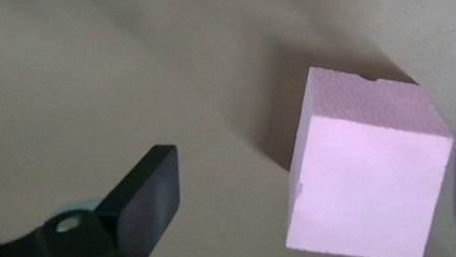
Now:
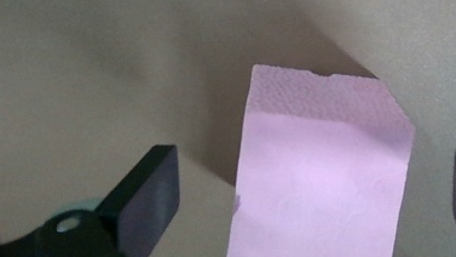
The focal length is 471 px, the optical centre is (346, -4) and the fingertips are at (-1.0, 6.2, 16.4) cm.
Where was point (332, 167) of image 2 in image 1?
[379, 166]
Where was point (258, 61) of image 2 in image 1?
[313, 63]
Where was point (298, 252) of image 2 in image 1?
[347, 234]
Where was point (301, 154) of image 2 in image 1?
[354, 153]
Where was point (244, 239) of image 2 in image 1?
[303, 219]
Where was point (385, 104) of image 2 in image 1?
[426, 112]
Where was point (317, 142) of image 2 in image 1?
[368, 144]
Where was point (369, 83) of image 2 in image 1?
[411, 89]
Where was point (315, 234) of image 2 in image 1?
[362, 220]
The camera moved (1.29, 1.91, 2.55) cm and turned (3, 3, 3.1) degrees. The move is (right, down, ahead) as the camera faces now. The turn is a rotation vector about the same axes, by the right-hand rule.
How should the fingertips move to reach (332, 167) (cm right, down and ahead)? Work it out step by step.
Same point in image 1: (379, 166)
Lens distortion: small
Without the rotation = (379, 166) rotated by (-3, -3, -3.1) degrees = (365, 192)
Disparity in x = 365 - 332 = 33 px
Pixels from centre = 365 - 346 = 19 px
Depth = (focal length * move right - pixels from centre * move ahead) / disparity = (471 * 1.29 - 19 * 2.55) / 33 = (607.59 - 48.45) / 33 = 559.14 / 33 = 16.9 cm
Right of the camera = (x - centre x) * depth / focal length = (332 - 346) * 16.9 / 471 = -0.5 cm
Down from the camera = (y - centre y) * depth / focal length = (167 - (-4)) * 16.9 / 471 = 6.1 cm
From the fingertips = (right, down, depth) - fingertips = (-0.5, 6.1, 16.9) - (-1.0, 6.2, 16.4) = (0.5, -0.1, 0.5) cm
Between the fingers? maybe
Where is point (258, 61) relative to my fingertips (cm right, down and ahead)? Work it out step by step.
Same point in image 1: (313, 63)
Lens distortion: small
Without the rotation = (313, 63) rotated by (-3, -3, -3.1) degrees = (292, 91)
Disparity in x = 292 - 258 = 34 px
Pixels from centre = 292 - 346 = -54 px
Depth = (focal length * move right - pixels from centre * move ahead) / disparity = (471 * 1.29 - (-54) * 2.55) / 34 = (607.59 - (-137.7)) / 34 = 745.29 / 34 = 21.9 cm
Right of the camera = (x - centre x) * depth / focal length = (258 - 346) * 21.9 / 471 = -4.1 cm
Down from the camera = (y - centre y) * depth / focal length = (61 - (-4)) * 21.9 / 471 = 3.0 cm
From the fingertips = (right, down, depth) - fingertips = (-4.1, 3.0, 21.9) - (-1.0, 6.2, 16.4) = (-3.1, -3.2, 5.5) cm
Between the fingers? no
